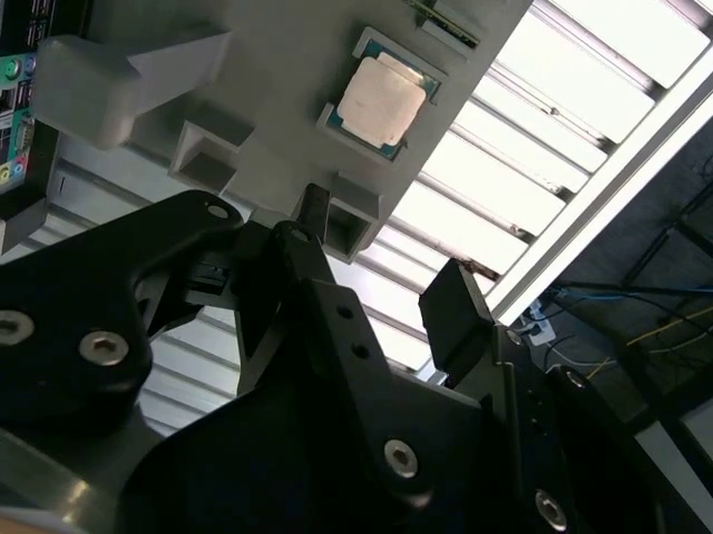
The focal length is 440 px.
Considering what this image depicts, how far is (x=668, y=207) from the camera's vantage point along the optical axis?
1.190 m

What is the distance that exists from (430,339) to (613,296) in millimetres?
1318

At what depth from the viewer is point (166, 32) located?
258 millimetres

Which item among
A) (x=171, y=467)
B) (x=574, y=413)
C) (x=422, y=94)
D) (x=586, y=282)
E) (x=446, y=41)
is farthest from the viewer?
(x=586, y=282)

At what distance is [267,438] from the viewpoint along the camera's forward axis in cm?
6.6

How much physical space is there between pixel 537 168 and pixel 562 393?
0.230m

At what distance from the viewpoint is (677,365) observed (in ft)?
4.780

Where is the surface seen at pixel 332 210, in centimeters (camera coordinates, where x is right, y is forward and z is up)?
(-1.6, 31.3, 3.8)

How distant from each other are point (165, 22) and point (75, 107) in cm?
14.2

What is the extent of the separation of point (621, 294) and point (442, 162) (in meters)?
1.182

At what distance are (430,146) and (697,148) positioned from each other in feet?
3.868

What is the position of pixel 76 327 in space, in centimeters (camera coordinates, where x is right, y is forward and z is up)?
(-4.0, 6.3, -0.9)

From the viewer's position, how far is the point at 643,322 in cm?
135.7

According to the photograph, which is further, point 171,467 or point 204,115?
point 204,115

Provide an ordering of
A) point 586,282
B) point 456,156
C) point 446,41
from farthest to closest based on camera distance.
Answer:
point 586,282 → point 456,156 → point 446,41

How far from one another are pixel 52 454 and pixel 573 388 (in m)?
0.104

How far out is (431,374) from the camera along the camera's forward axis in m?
0.401

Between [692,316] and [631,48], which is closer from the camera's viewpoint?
[631,48]

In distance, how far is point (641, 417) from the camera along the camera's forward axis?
157.2 cm

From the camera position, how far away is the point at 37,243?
13.49 inches

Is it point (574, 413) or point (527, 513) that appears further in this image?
point (574, 413)

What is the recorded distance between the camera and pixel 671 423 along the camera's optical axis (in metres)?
1.184

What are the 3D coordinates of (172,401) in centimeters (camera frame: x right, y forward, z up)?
(-18.0, 43.2, -13.5)
